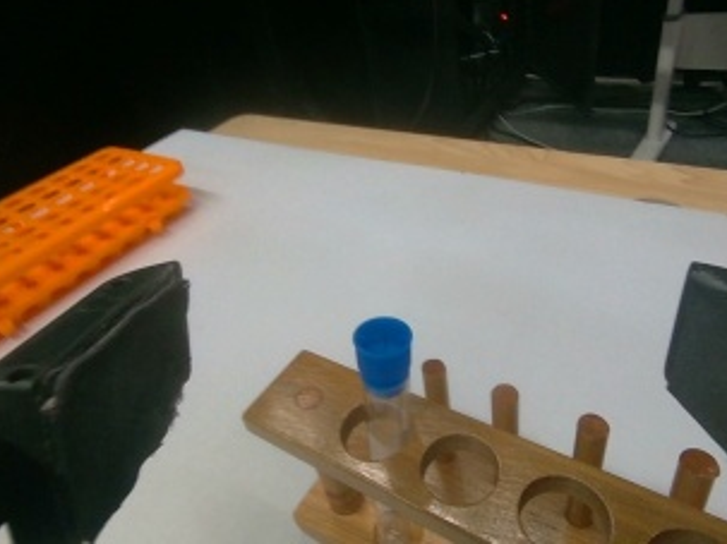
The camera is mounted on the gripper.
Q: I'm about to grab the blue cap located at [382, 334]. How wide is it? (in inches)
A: Something like 0.5 inches.
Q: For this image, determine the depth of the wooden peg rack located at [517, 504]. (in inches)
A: 5.4 inches or so.
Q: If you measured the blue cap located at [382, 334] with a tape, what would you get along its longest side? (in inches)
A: It's about 0.8 inches long.
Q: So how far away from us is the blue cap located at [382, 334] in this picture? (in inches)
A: 5.7 inches.
